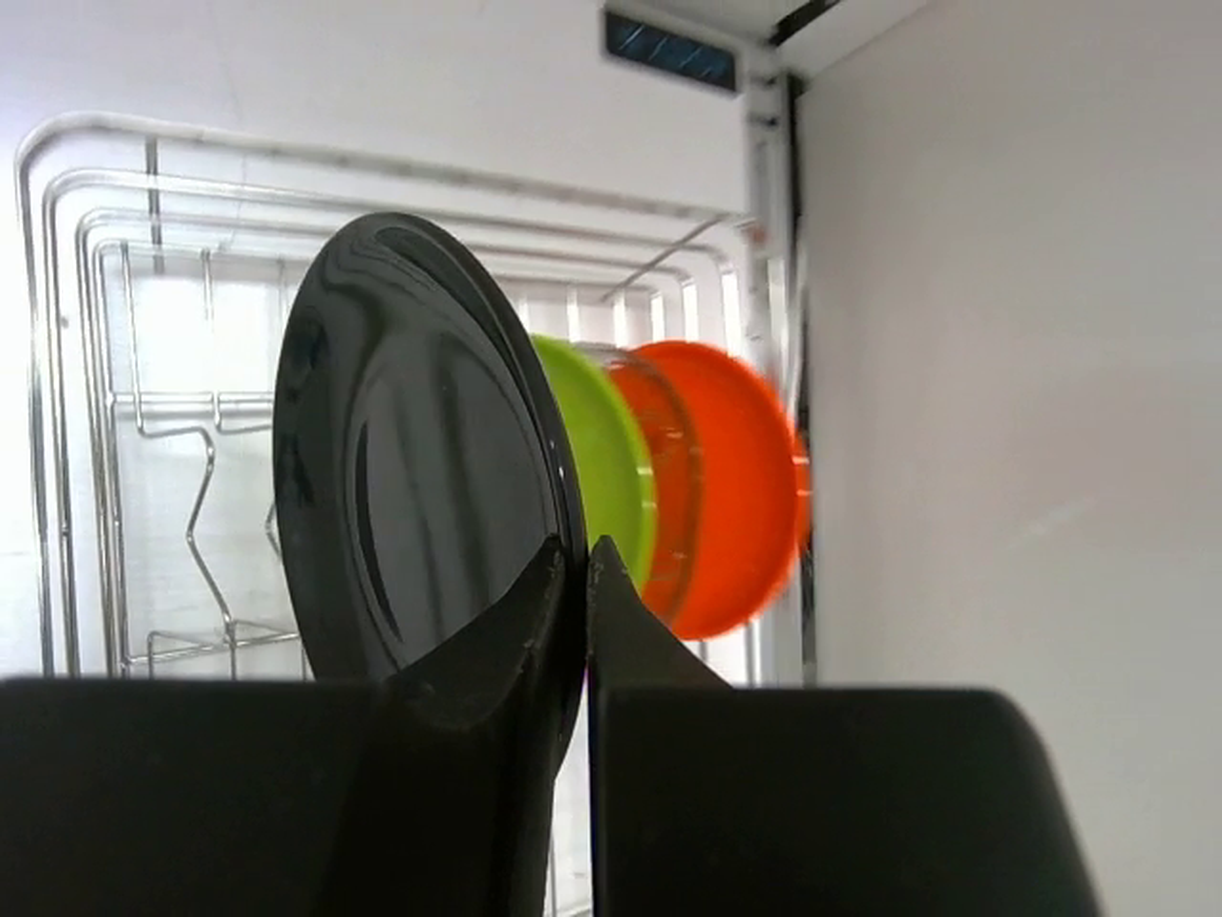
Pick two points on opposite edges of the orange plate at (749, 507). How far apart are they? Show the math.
True size ≈ 13.3 cm
Edges: (707, 346), (744, 622)
Size in pixels = √((744 - 707)² + (622 - 346)²) = 278 px
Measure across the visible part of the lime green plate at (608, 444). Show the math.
True size ≈ 9.8 cm
Edges: (579, 352), (643, 584)
Size in pixels = √((643 - 579)² + (584 - 352)²) = 241 px
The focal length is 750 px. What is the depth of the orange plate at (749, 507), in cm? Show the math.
Depth = focal length · true size / size in pixels = 750 · 13.3 / 278 = 35.9 cm
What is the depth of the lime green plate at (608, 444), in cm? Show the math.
Depth = focal length · true size / size in pixels = 750 · 9.8 / 241 = 30.5 cm
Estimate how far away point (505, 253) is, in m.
0.417
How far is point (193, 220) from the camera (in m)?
0.338
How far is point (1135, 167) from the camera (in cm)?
39.4
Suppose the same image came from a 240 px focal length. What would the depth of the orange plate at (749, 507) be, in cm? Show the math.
Depth = focal length · true size / size in pixels = 240 · 13.3 / 278 = 11.5 cm
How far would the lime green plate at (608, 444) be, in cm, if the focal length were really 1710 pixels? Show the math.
Depth = focal length · true size / size in pixels = 1710 · 9.8 / 241 = 69.5 cm
